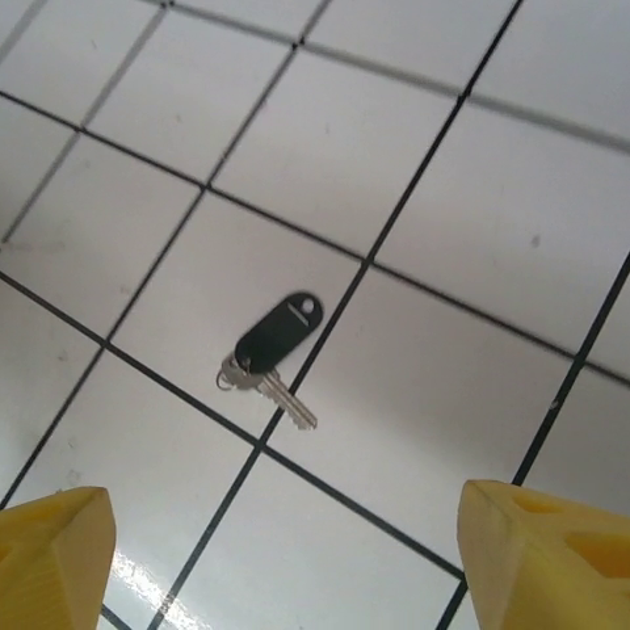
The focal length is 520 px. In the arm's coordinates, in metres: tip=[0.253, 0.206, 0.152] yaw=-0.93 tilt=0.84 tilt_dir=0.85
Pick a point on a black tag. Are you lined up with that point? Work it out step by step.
Black tag: pixel (286, 327)
Where the gripper would land, going straight down: (357, 512)
Offset right in the picture ≈ -0.027 m
Offset up in the picture ≈ 0.083 m
Picture right, in the arm's axes = (cos(yaw), sin(yaw)) = (cos(-0.93), sin(-0.93)) = (0.598, -0.802)
Picture up, in the arm's axes = (-sin(yaw), cos(yaw)) = (0.802, 0.598)
Move = offset right × picture right + offset up × picture up = -0.027 × (0.598, -0.802) + 0.083 × (0.802, 0.598) = (0.050, 0.071) m
Goal = tip + move = (0.253, 0.206) + (0.050, 0.071) = (0.303, 0.277) m
Distance to move = √(0.050² + 0.071²) = 0.087 m
Lined up (within 0.02 m)? 0.087 ≥ 0.02, so no
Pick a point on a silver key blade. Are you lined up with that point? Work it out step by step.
Silver key blade: pixel (271, 386)
Where the gripper would land, going straight down: (357, 512)
Offset right in the picture ≈ -0.036 m
Offset up in the picture ≈ 0.056 m
Picture right, in the arm's axes = (cos(yaw), sin(yaw)) = (cos(-0.93), sin(-0.93)) = (0.598, -0.802)
Picture up, in the arm's axes = (-sin(yaw), cos(yaw)) = (0.802, 0.598)
Move = offset right × picture right + offset up × picture up = -0.036 × (0.598, -0.802) + 0.056 × (0.802, 0.598) = (0.023, 0.062) m
Goal = tip + move = (0.253, 0.206) + (0.023, 0.062) = (0.276, 0.268) m
Distance to move = √(0.023² + 0.062²) = 0.066 m
Lined up (within 0.02 m)? 0.066 ≥ 0.02, so no
